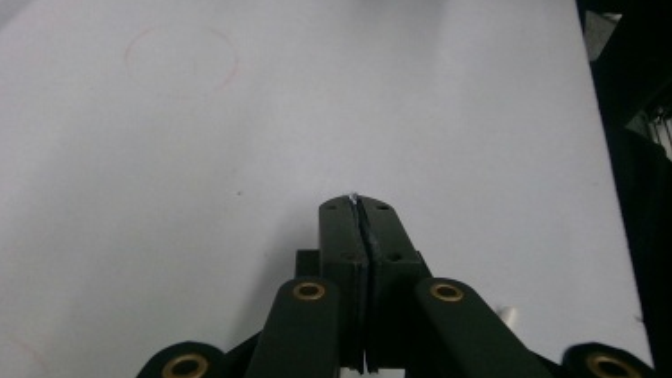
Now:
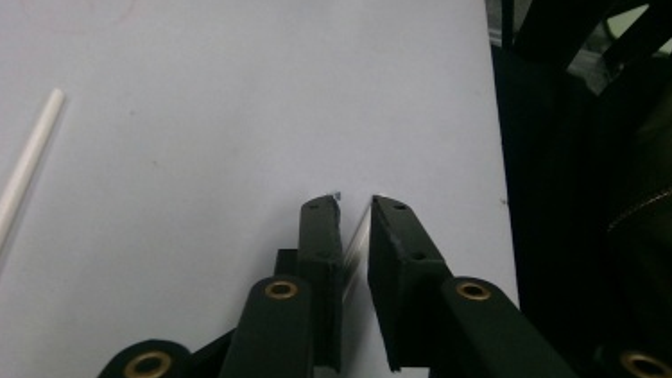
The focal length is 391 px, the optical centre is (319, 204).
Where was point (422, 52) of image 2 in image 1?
[532, 135]
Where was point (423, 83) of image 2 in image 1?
[537, 171]
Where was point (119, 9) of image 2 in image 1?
[221, 76]
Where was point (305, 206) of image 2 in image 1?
on the gripper
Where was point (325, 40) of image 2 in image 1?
[432, 117]
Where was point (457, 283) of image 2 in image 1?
on the gripper
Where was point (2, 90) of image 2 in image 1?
[109, 166]
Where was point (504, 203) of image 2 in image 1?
[639, 320]
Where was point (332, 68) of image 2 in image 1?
[442, 151]
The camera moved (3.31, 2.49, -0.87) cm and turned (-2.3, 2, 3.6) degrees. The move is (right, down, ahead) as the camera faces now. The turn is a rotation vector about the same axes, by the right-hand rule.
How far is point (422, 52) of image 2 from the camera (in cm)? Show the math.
Same point in image 1: (532, 135)
Lens distortion: small
Without the rotation = (532, 135) rotated by (2.3, -2, -3.6) degrees = (511, 107)
Shift in x = 511 − 422 = 89 px
Pixels from centre = 511 − 319 = 192 px
Depth = (focal length × move right − pixels from centre × move ahead) ÷ shift = (391 × 3.31 − 192 × (-0.87)) ÷ 89 = (1294.21 − (-167.04)) ÷ 89 = 1461.25 ÷ 89 = 16.4 cm
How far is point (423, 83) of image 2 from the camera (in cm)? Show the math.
Same point in image 1: (537, 171)
Lens distortion: small
Without the rotation = (537, 171) rotated by (2.3, -2, -3.6) degrees = (518, 143)
Shift in x = 518 − 423 = 95 px
Pixels from centre = 518 − 319 = 199 px
Depth = (focal length × move right − pixels from centre × move ahead) ÷ shift = (391 × 3.31 − 199 × (-0.87)) ÷ 95 = (1294.21 − (-173.13)) ÷ 95 = 1467.34 ÷ 95 = 15.4 cm
